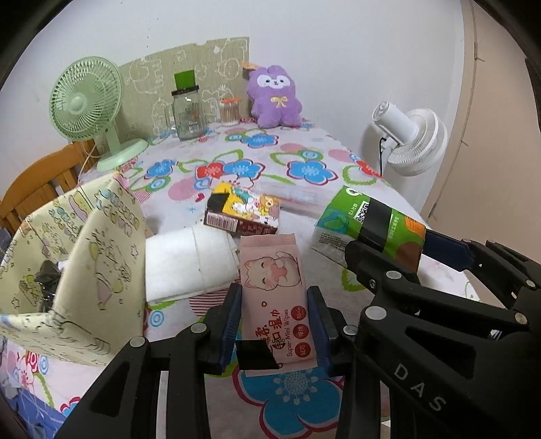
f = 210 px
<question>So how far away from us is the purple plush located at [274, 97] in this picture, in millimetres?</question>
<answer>450 millimetres</answer>
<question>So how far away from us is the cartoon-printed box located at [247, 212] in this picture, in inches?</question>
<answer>7.9 inches</answer>
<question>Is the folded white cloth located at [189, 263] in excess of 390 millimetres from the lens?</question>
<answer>no</answer>
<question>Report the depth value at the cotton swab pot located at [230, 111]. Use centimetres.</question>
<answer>49.2 centimetres</answer>
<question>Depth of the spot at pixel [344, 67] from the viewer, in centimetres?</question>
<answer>50.5 centimetres</answer>
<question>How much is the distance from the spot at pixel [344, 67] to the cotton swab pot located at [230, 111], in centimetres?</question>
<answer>43.1 centimetres</answer>
